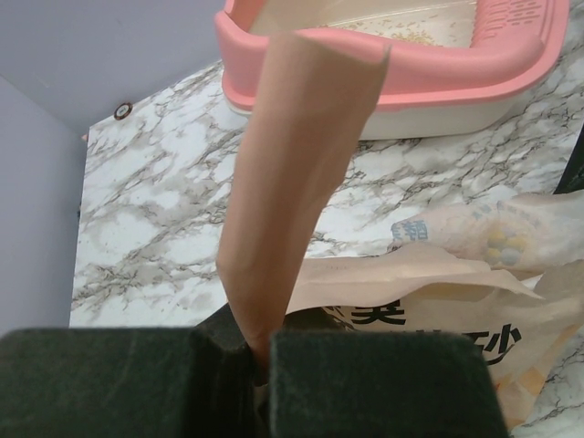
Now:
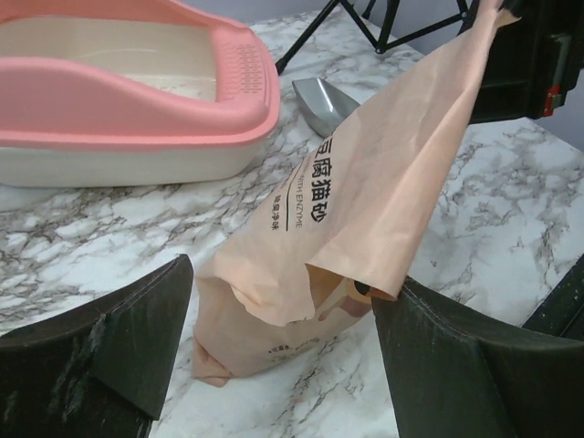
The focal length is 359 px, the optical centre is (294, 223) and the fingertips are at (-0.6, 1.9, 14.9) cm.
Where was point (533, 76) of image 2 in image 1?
out of view
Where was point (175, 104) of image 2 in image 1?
[431, 59]
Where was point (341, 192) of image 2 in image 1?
out of view
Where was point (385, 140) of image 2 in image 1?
out of view
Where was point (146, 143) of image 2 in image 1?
[391, 103]
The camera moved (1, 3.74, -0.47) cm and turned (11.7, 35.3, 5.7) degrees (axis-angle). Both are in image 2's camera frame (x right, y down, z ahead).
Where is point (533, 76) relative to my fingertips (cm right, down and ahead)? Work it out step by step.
In image 1: out of view, so can't triangulate
Depth ≈ 23.0 cm
Right of the camera ≈ 15.6 cm
Down from the camera ≈ -9.6 cm
Offset = (right, down, depth) - fingertips = (15.6, -9.6, 23.0) - (-0.6, 1.9, 14.9) = (16.2, -11.5, 8.1) cm
If I closed now, would that point be between the fingertips? no
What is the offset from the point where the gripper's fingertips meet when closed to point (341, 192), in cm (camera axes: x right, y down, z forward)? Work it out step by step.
In image 1: out of view, so can't triangulate
Depth ≈ 15.4 cm
Right of the camera = (x - centre x) * depth / focal length = (341 - 294) * 15.4 / 359 = 2.0 cm
Down from the camera = (y - centre y) * depth / focal length = (192 - 223) * 15.4 / 359 = -1.3 cm
Offset = (right, down, depth) - fingertips = (2.0, -1.3, 15.4) - (-0.6, 1.9, 14.9) = (2.6, -3.2, 0.5) cm
If I closed now, would that point be between the fingertips? no
